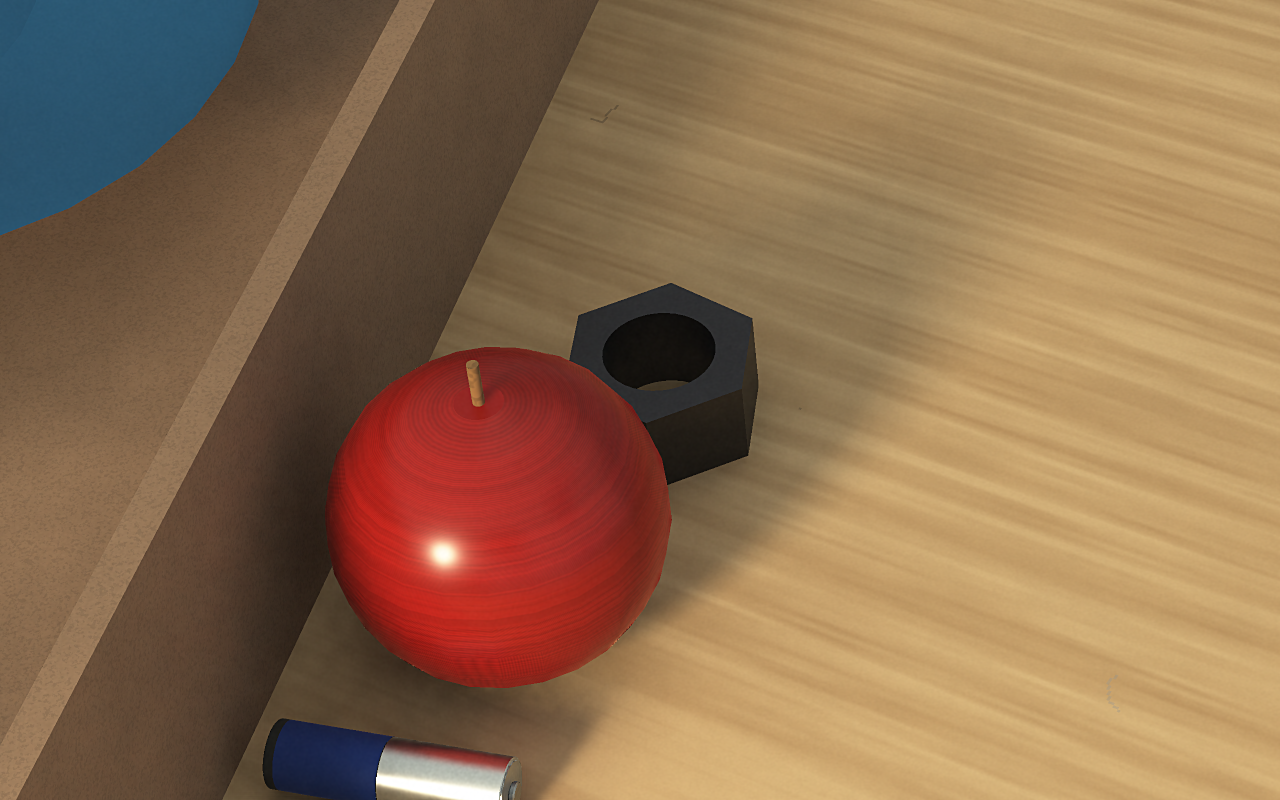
Operator: Estimate depth: the nut @ <677, 351>. Use centimeters.
Robot: 76.3 centimeters.
Operator: Estimate depth: the battery @ <382, 766>. Use centimeters.
Robot: 67.8 centimeters.
Operator: Pick the farther one: the spot at pixel <560, 667> or the spot at pixel <229, 308>.
Robot: The spot at pixel <229, 308>.
Operator: whats closer to the camera the spot at pixel <173, 156> or the spot at pixel <434, 656>
Robot: The spot at pixel <434, 656>.
